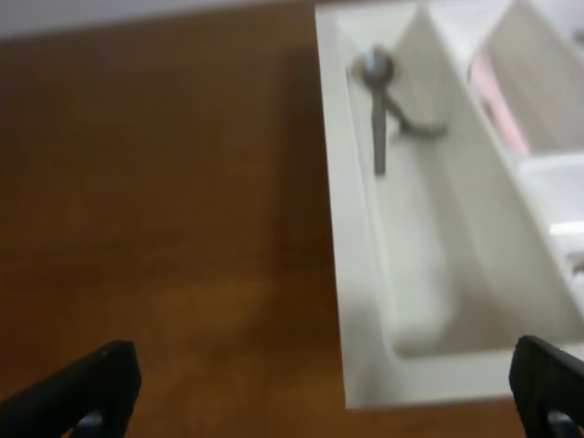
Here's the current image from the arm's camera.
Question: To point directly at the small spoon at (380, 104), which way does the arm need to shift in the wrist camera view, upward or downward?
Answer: Up.

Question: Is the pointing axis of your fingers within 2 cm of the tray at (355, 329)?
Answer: No.

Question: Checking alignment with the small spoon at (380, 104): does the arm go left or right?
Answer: Right.

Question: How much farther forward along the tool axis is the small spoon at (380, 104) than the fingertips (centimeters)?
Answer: 27.1 cm.

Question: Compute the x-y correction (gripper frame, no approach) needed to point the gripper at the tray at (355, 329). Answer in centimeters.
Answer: 1.2 cm right, 3.3 cm down.

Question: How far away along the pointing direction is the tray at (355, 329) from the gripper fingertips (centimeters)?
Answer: 4.8 cm.

